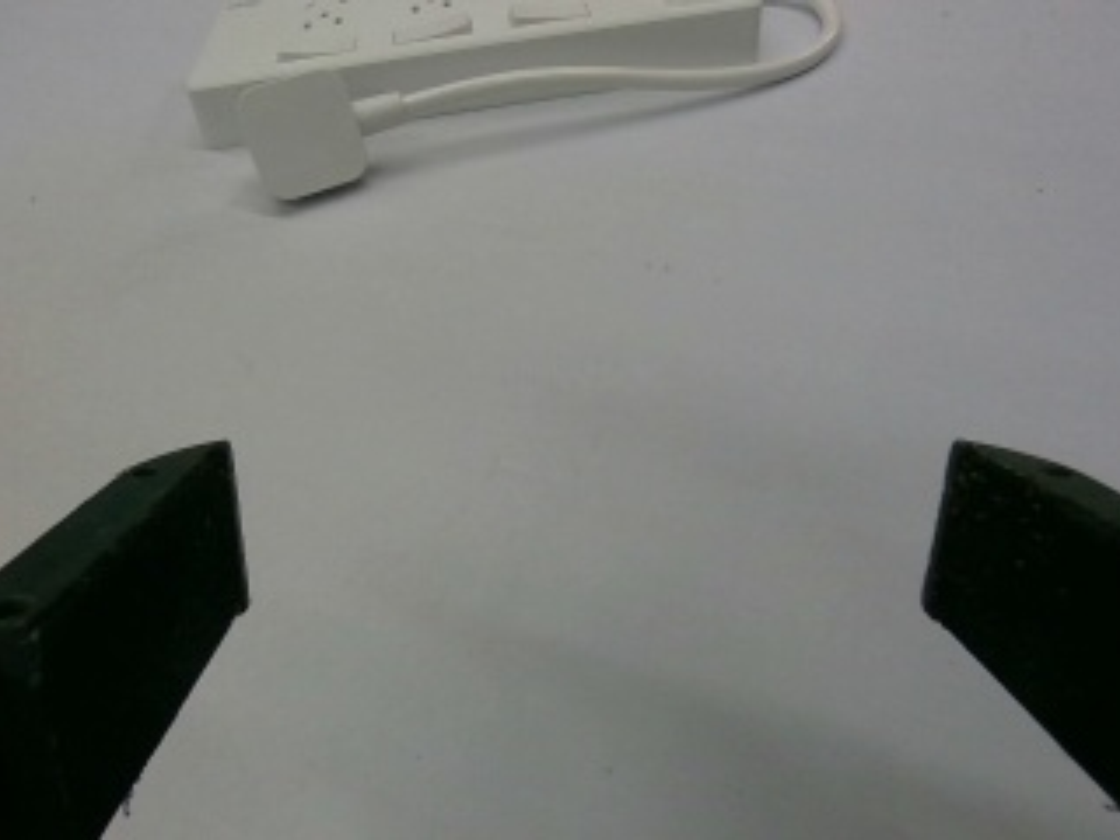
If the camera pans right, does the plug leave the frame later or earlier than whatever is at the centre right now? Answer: earlier
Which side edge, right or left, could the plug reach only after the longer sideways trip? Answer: right
